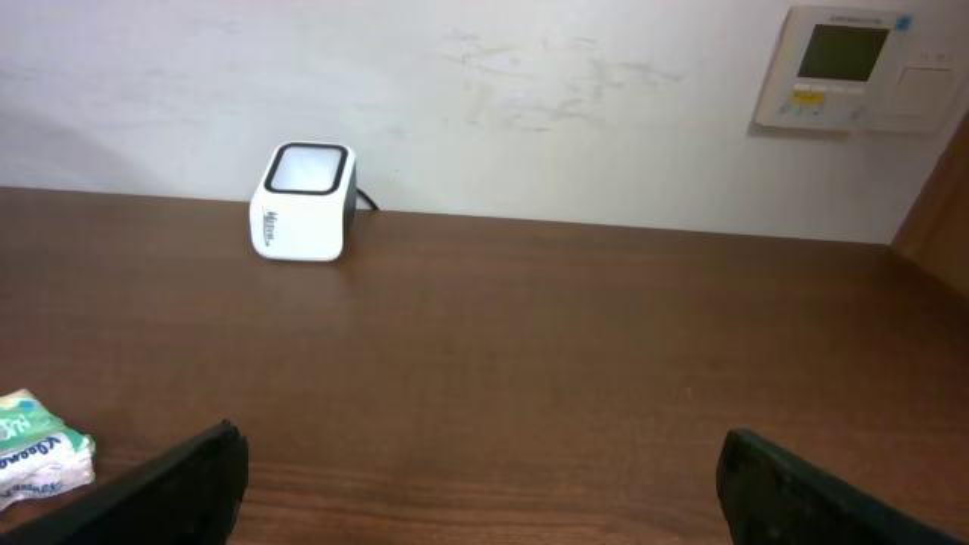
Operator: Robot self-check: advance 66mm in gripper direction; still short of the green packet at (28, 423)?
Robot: Yes
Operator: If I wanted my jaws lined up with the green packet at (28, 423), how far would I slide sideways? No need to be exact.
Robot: Left 240mm
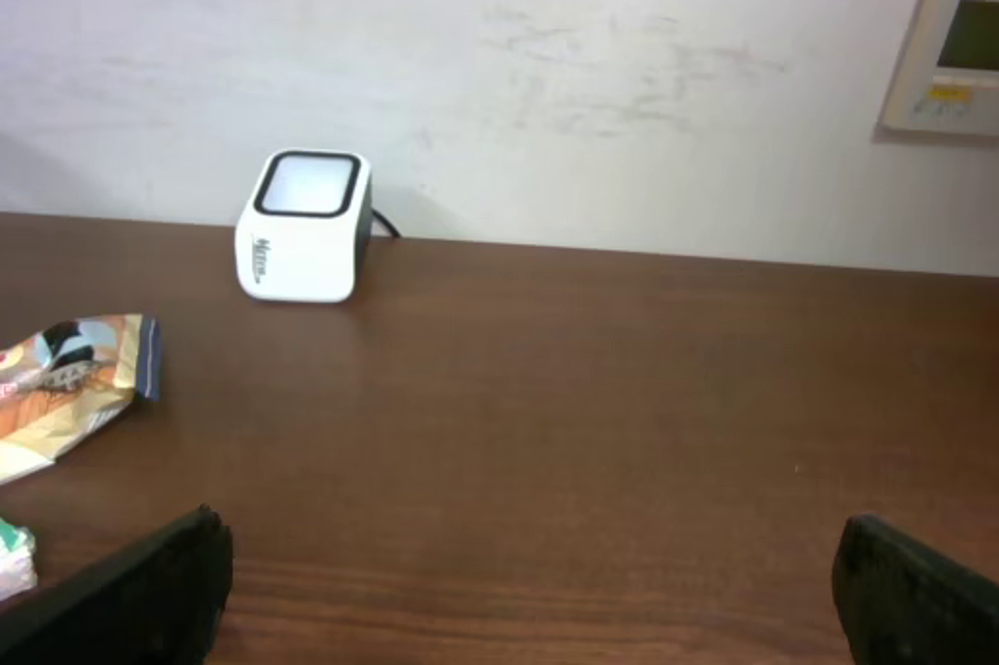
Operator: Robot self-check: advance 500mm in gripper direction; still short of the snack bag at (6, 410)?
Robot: No
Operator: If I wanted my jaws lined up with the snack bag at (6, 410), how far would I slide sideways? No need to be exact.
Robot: Left 273mm
